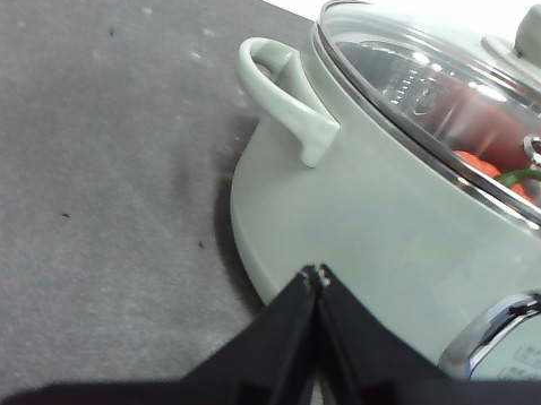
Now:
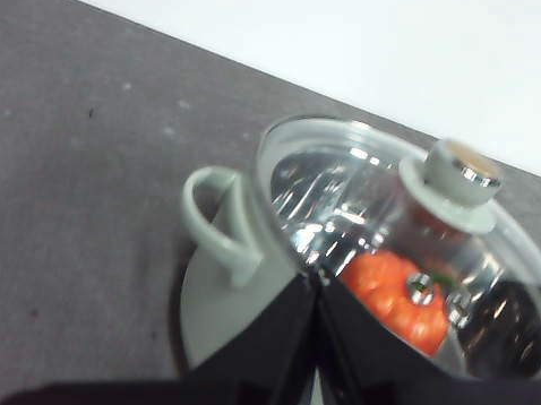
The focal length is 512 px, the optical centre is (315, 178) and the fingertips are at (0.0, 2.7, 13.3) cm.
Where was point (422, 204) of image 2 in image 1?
[519, 75]
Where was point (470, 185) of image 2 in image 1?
out of view
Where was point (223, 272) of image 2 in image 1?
[293, 144]
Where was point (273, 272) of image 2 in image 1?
[356, 137]
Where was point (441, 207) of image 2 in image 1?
out of view
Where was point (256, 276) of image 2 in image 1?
[331, 150]
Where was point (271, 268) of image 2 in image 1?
[353, 134]
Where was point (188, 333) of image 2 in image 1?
[244, 233]
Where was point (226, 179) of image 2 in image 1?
[283, 54]
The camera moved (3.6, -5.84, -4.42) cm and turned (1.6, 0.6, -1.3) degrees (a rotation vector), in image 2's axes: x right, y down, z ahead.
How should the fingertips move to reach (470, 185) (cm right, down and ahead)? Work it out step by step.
Same point in image 1: out of view, so can't triangulate
Depth by eye: about 29.3 cm
Right of the camera = (x - centre x) * depth / focal length = (470 - 315) * 29.3 / 512 = 8.9 cm
Down from the camera = (y - centre y) * depth / focal length = (185 - 178) * 29.3 / 512 = 0.4 cm
Offset = (right, down, depth) - fingertips = (8.9, 0.4, 29.3) - (0.0, 2.7, 13.3) = (8.9, -2.3, 16.0) cm
Between the fingers? no
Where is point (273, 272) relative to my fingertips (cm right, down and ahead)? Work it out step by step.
Same point in image 1: (356, 137)
Lens distortion: small
With the camera's turn undone = (356, 137) rotated by (-1.6, -0.6, 1.3) degrees = (351, 152)
Shift in y = 152 - 272 = -120 px
Pixels from centre = 152 - 178 = -26 px
Depth = (focal length * move down - pixels from centre * move ahead) / shift = (512 * (-5.84) - (-26) * (-4.42)) / (-120) = (-2990.08 - 114.92) / (-120) = -3105 / (-120) = 25.9 cm
Right of the camera = (x - centre x) * depth / focal length = (273 - 315) * 25.9 / 512 = -2.1 cm
Down from the camera = (y - centre y) * depth / focal length = (272 - 178) * 25.9 / 512 = 4.8 cm
Offset = (right, down, depth) - fingertips = (-2.1, 4.8, 25.9) - (0.0, 2.7, 13.3) = (-2.1, 2.1, 12.6) cm
Between the fingers? no
